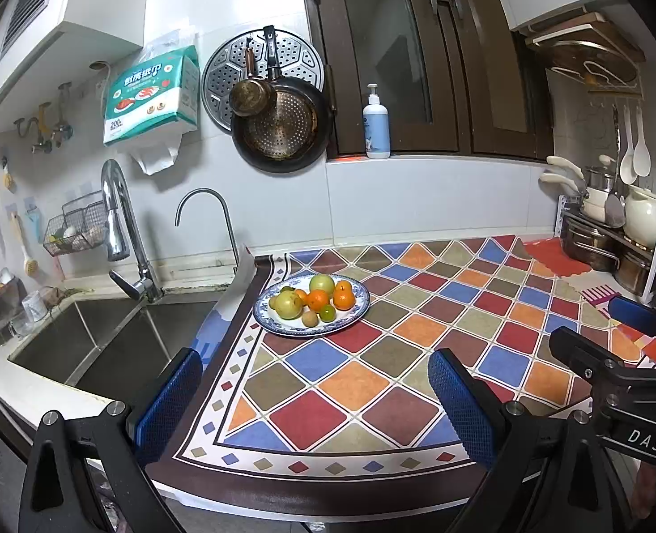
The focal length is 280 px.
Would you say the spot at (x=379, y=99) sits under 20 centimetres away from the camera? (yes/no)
no
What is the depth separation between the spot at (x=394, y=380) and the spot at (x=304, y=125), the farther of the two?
20.1 centimetres
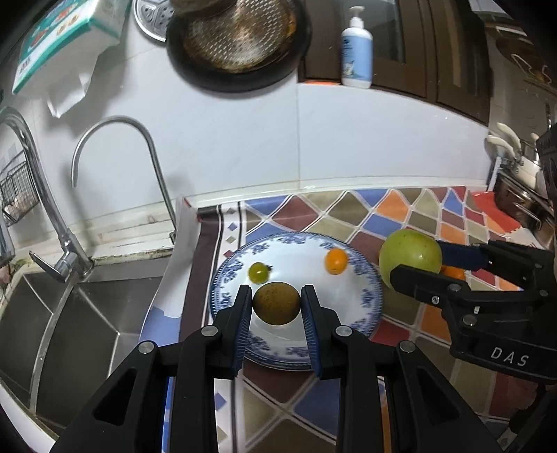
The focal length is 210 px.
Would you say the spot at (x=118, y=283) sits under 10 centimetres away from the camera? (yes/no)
no
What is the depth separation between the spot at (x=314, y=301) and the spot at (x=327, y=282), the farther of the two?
16.8 centimetres
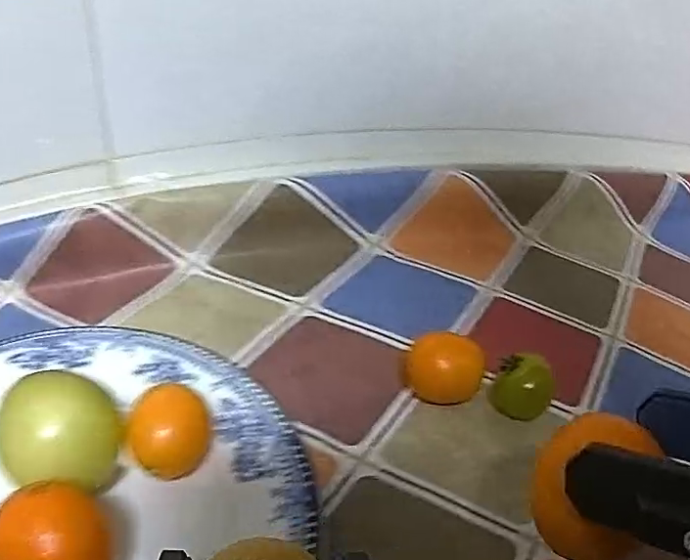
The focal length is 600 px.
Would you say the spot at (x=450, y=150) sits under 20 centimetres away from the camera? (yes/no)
no
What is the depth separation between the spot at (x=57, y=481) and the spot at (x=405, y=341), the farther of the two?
13.2 centimetres
